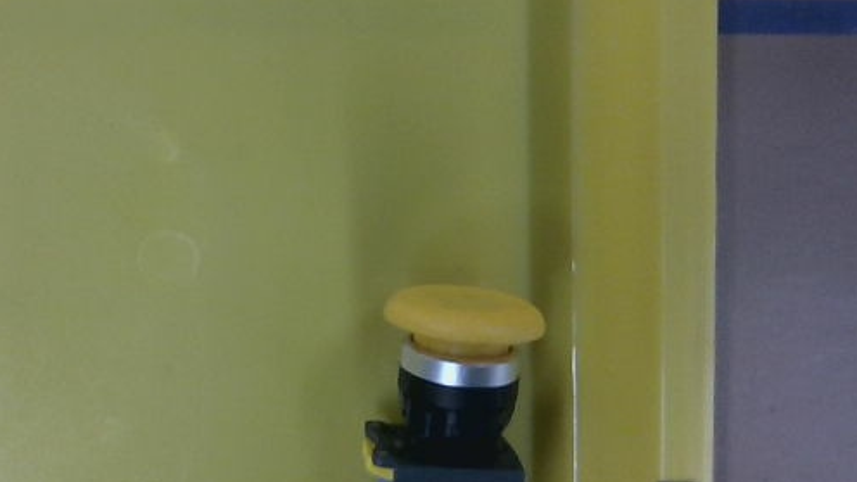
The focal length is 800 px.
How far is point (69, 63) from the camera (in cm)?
20.4
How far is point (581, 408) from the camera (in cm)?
21.5
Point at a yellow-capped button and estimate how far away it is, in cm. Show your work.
Location: (455, 320)
Edge pixels: (385, 316), (545, 329)
Apparent size = sqrt((545 - 385)**2 + (329 - 316)**2) = 161 px
Real size ~ 3.8 cm
Distance from the camera = focal length * real size / apparent size = 800 * 3.8 / 161 = 18.9 cm
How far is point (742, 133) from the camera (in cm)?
21.8
